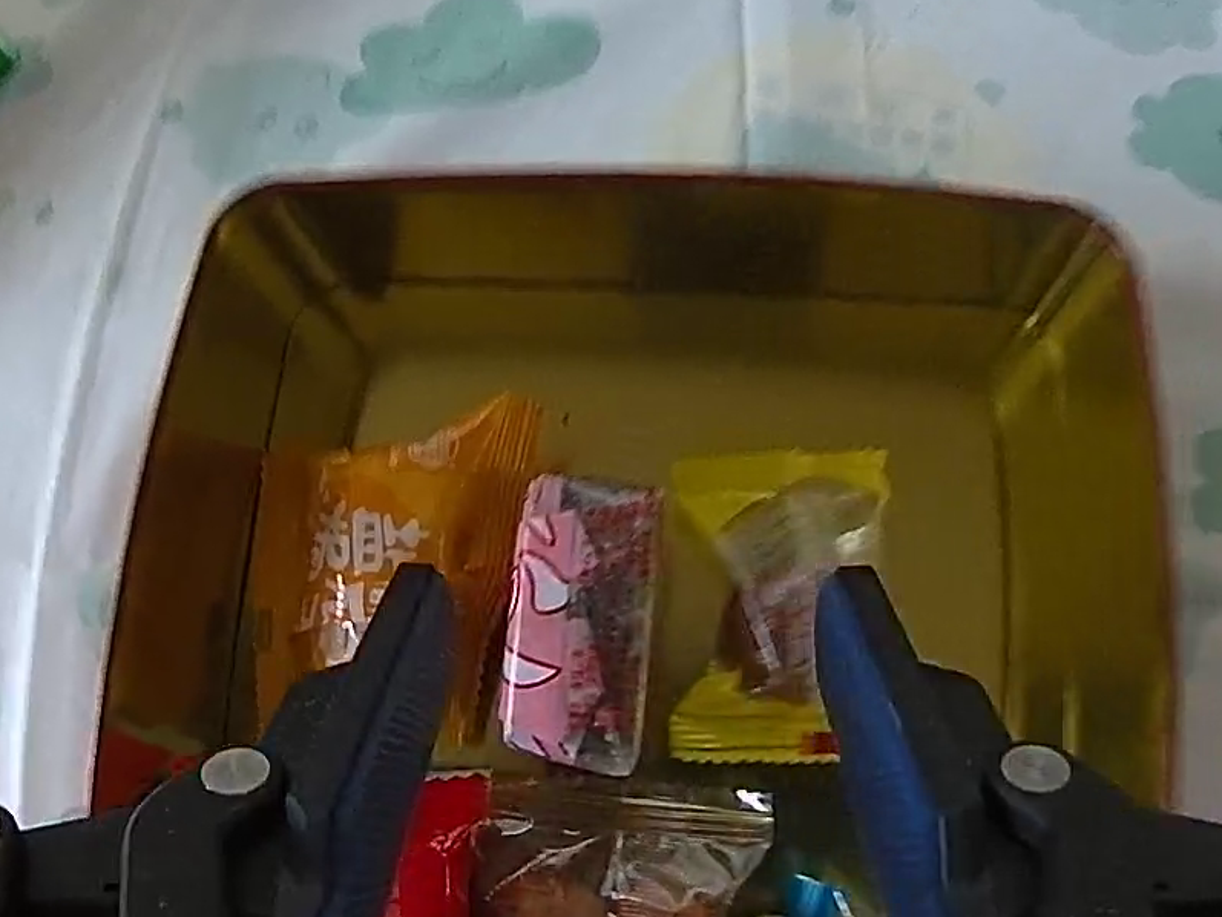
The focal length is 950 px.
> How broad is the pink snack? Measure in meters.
0.024
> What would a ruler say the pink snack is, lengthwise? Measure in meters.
0.049
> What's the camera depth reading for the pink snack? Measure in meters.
0.158
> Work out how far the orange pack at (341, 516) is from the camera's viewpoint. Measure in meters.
0.161
